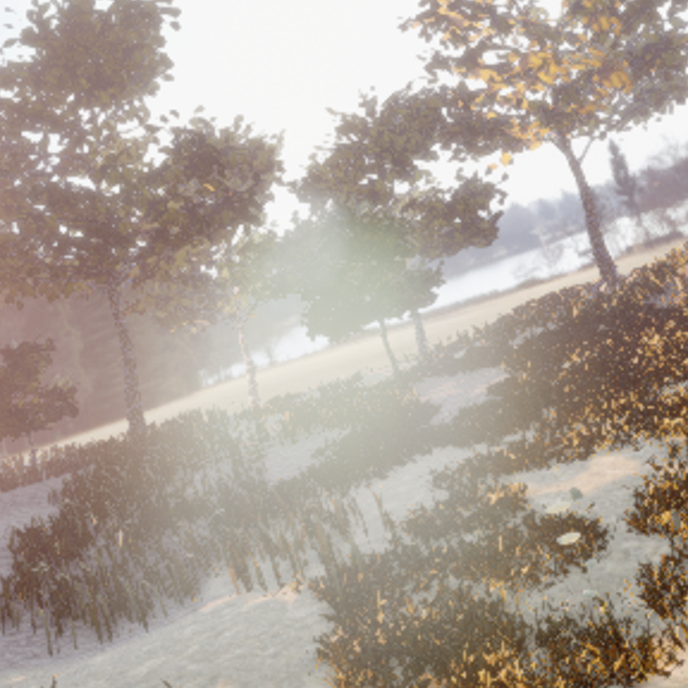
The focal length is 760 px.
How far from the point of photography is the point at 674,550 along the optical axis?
45.5 ft

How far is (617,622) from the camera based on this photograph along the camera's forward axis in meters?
12.2

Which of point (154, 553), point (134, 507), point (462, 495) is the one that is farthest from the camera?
point (134, 507)

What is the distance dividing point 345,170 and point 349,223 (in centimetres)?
1767

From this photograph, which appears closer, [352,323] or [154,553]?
[154,553]

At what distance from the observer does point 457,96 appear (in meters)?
52.5

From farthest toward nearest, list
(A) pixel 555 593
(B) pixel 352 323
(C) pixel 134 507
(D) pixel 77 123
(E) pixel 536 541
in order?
(D) pixel 77 123 > (B) pixel 352 323 > (C) pixel 134 507 > (E) pixel 536 541 > (A) pixel 555 593

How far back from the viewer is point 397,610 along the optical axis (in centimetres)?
1365

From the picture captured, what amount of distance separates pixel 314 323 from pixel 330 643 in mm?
24370

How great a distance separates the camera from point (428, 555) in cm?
1611

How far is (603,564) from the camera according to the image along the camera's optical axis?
1404 cm

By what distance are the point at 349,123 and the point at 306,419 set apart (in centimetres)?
3007

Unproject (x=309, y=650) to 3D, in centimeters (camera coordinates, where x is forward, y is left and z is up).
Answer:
(1400, 62, -484)

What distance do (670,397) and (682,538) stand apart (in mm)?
8467

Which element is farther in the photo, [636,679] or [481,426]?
[481,426]

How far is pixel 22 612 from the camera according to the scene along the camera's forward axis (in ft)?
75.8

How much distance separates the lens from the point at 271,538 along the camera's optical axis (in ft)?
65.7

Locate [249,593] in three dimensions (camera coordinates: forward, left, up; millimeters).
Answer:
(17804, 2071, -5082)

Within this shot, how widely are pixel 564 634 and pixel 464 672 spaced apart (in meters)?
1.93

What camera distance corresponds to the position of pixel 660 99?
2214 inches

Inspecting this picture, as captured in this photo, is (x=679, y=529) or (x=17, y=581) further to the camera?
(x=17, y=581)

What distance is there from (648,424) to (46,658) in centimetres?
1523

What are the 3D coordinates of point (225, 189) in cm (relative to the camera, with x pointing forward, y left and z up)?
(4257, 679, 894)
